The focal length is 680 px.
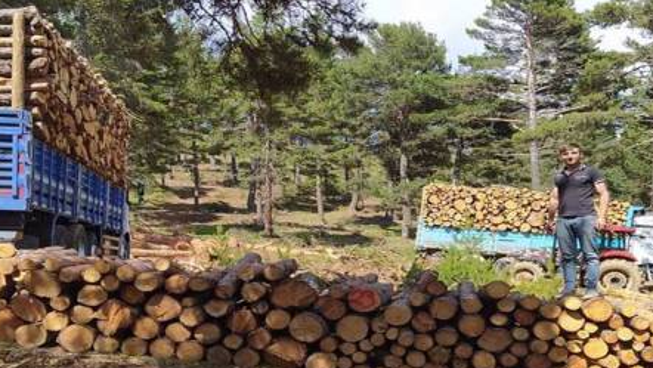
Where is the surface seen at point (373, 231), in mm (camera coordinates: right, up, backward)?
(2819, -2916, -41837)

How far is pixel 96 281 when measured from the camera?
5.64 m

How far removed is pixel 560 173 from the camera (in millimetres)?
7502

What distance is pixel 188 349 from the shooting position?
565cm

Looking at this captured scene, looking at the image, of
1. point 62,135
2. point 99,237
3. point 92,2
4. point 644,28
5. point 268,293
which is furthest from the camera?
point 644,28

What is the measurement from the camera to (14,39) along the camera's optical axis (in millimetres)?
7356

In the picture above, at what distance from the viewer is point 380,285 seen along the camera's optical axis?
611cm

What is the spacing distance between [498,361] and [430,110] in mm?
34211

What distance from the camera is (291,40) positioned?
266 inches

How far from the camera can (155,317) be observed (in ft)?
18.7

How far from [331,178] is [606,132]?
1824 centimetres

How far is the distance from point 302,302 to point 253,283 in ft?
1.46

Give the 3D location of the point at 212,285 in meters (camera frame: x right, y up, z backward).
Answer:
(-0.98, -0.87, -5.73)

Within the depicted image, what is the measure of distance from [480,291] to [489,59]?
31393 mm

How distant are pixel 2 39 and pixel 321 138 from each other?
35.0m

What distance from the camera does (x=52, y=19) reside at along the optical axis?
80.8ft

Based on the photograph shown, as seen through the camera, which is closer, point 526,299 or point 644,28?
point 526,299

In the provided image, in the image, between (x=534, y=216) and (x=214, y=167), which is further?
(x=214, y=167)

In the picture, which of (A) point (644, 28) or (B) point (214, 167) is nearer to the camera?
(A) point (644, 28)

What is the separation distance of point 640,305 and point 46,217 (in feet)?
21.5

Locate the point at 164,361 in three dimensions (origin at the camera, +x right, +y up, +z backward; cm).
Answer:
(-136, -149, -556)

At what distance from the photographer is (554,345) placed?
5.81m

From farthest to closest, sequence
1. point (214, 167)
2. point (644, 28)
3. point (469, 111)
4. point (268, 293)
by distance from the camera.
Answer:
1. point (214, 167)
2. point (469, 111)
3. point (644, 28)
4. point (268, 293)
